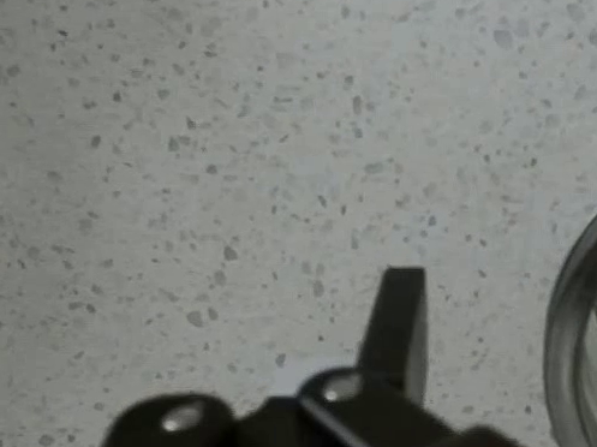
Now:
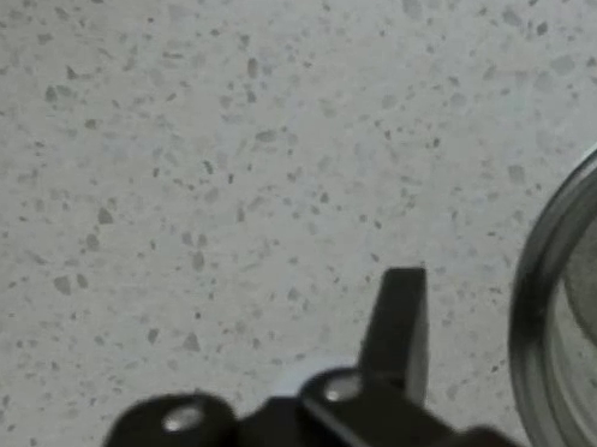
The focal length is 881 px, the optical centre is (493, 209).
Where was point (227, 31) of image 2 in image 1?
[332, 73]
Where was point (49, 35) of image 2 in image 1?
[169, 90]
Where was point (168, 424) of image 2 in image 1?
on the gripper
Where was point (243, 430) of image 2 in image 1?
on the gripper
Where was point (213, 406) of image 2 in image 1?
on the gripper
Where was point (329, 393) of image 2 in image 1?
on the gripper
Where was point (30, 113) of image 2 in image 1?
[156, 163]
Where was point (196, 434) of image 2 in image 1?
on the gripper
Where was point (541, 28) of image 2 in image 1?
out of view
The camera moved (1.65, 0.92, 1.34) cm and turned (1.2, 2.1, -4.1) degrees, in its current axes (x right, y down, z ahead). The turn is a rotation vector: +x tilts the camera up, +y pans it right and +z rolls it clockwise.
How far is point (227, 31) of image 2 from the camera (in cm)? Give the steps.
In image 1: (332, 73)
Lens distortion: small
With the camera's turn undone = (332, 73) rotated by (-1.2, -2.1, 4.1) degrees = (309, 79)
Parallax in x = 309 − 227 = 82 px
Pixels from centre = 309 − 493 = -184 px
Depth = (focal length × move right − pixels from centre × move ahead) ÷ parallax = (881 × 1.65 − (-184) × 1.34) ÷ 82 = (1453.65 − (-246.56)) ÷ 82 = 1700.21 ÷ 82 = 20.7 cm
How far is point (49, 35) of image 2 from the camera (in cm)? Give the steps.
In image 1: (169, 90)
Lens distortion: small
With the camera's turn undone = (169, 90) rotated by (-1.2, -2.1, 4.1) degrees = (142, 83)
Parallax in x = 142 − 49 = 93 px
Pixels from centre = 142 − 493 = -351 px
Depth = (focal length × move right − pixels from centre × move ahead) ÷ parallax = (881 × 1.65 − (-351) × 1.34) ÷ 93 = (1453.65 − (-470.34)) ÷ 93 = 1923.99 ÷ 93 = 20.7 cm
